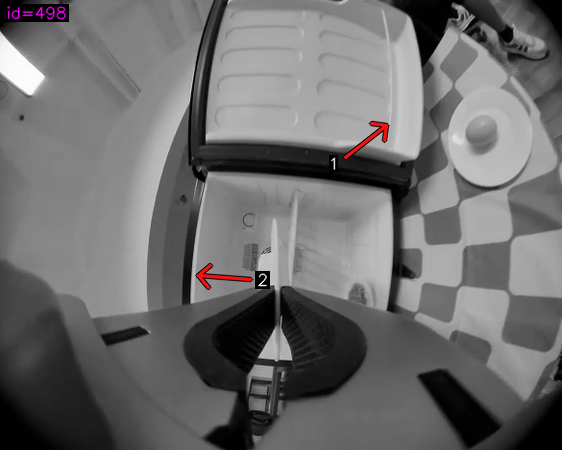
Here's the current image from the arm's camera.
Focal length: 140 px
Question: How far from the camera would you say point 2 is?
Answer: 269 mm

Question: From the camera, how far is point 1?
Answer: 205 mm

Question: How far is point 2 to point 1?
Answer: 476 mm

